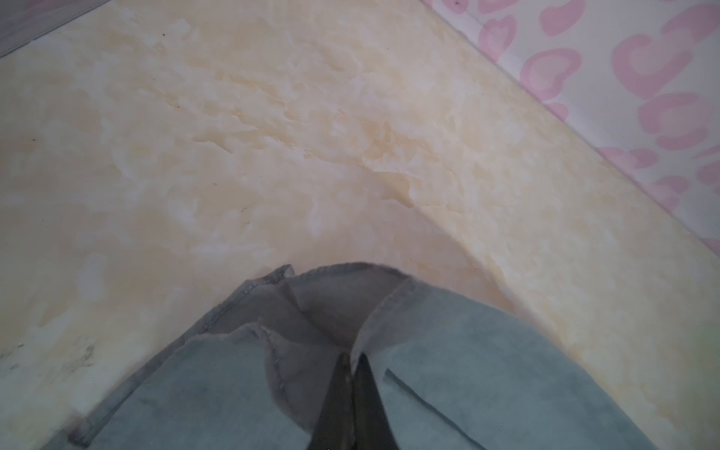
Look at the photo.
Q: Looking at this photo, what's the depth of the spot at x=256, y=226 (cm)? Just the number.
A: 18.0
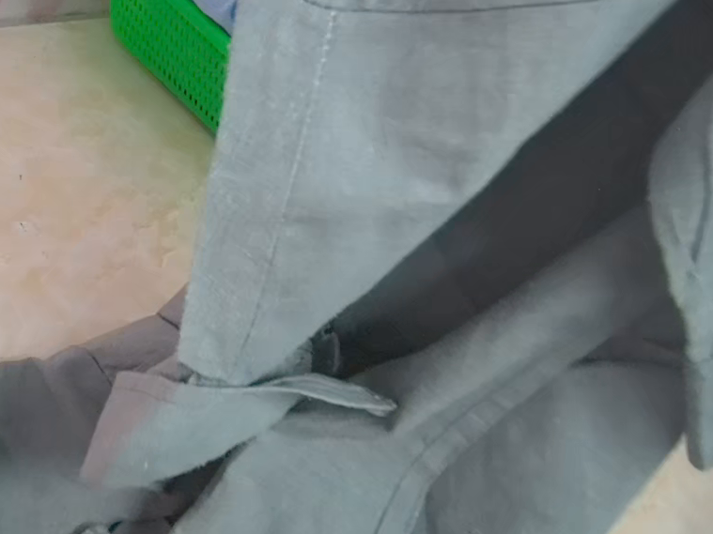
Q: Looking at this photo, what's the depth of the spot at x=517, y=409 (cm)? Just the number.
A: 24.6
